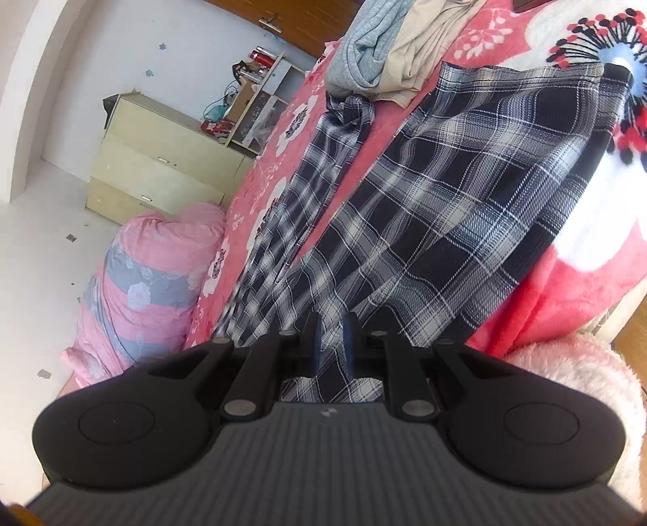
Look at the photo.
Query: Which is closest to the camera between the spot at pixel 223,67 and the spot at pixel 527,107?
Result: spot at pixel 527,107
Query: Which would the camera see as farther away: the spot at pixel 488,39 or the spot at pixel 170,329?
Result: spot at pixel 170,329
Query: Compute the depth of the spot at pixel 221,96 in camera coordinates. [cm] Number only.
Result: 221.4
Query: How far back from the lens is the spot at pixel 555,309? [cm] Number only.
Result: 13.0
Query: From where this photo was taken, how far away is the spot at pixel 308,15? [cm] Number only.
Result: 179.2
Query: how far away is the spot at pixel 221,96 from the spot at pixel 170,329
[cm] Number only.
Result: 204.1
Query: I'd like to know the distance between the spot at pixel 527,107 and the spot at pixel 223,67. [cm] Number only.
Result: 265.9
